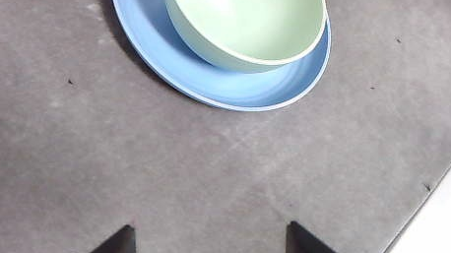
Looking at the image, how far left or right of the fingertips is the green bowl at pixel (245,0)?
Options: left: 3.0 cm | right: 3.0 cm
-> right: 3.0 cm
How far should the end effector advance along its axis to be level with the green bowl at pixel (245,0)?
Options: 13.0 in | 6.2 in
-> 13.0 in
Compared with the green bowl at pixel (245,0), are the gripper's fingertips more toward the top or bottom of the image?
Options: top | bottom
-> bottom
